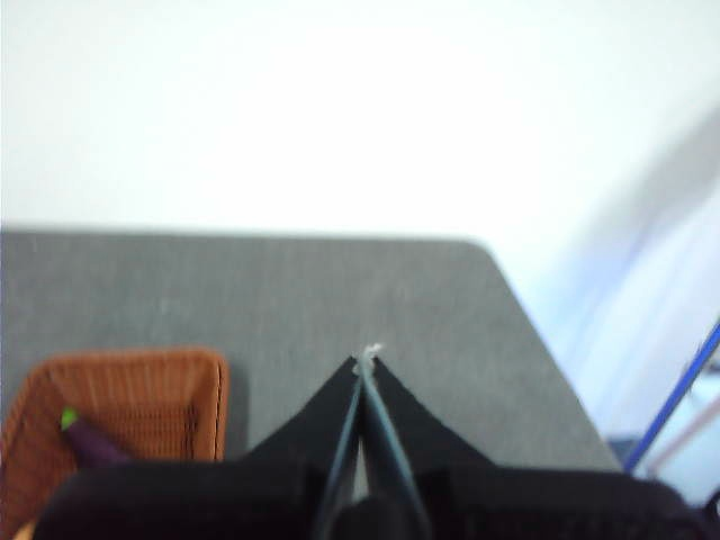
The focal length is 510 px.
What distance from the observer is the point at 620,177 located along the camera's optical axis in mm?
907

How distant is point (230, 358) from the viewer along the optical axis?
635mm

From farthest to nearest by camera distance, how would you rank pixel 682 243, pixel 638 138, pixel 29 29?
pixel 682 243
pixel 638 138
pixel 29 29

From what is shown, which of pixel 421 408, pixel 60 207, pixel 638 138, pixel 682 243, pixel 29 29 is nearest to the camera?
pixel 421 408

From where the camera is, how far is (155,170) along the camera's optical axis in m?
0.764

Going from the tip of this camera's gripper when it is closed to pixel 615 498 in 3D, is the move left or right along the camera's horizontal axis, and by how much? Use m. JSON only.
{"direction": "right", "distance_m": 0.027}

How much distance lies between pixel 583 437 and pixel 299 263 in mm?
469

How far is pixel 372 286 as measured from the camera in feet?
2.602

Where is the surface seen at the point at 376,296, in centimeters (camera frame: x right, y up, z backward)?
(1.1, -4.3, -77.3)

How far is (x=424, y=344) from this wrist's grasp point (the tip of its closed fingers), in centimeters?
57.8

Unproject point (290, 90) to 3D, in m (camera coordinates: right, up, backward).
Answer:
(-0.111, 0.252, -0.720)

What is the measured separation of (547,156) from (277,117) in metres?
0.451

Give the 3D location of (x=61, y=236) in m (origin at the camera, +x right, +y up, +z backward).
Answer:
(-0.468, 0.048, -0.776)

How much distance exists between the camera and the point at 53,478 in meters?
0.476

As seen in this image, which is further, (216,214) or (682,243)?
(682,243)

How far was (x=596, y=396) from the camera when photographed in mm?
1315

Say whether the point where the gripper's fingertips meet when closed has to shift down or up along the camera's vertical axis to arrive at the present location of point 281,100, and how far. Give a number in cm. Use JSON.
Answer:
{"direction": "up", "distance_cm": 26.6}

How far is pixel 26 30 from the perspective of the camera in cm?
61.9

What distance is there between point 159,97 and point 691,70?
0.808 meters

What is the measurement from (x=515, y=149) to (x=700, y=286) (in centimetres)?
60.2

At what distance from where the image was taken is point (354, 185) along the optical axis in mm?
833

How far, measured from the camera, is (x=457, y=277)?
0.843m

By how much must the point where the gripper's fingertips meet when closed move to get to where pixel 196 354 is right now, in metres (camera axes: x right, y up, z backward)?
(-0.186, -0.068, -0.416)

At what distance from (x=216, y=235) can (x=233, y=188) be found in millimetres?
89

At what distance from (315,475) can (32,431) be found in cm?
51.4

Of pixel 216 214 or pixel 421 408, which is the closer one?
pixel 421 408

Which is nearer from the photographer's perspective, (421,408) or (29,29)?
(421,408)
